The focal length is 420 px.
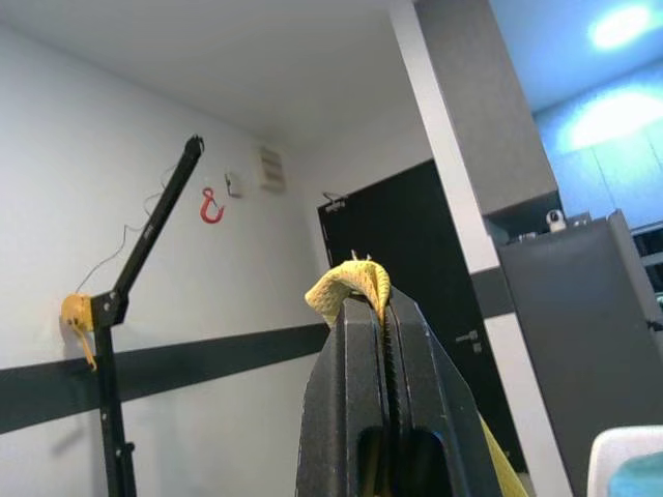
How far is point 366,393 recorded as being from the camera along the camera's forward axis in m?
0.069

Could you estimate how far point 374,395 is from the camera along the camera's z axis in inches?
2.72

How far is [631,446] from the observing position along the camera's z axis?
90.7cm

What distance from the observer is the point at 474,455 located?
2.52 inches

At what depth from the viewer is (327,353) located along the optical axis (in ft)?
0.262

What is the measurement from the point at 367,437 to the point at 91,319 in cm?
164.6

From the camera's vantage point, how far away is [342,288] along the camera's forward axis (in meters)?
0.111

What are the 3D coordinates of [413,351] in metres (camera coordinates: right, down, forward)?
(0.015, 0.020, 0.078)

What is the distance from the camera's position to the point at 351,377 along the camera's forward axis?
0.235ft

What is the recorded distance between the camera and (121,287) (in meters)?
1.431

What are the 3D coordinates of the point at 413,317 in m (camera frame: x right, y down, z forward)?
(0.017, 0.015, 0.085)

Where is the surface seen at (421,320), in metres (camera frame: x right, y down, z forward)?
(0.018, 0.016, 0.085)

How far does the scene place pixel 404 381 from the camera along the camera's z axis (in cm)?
7.3
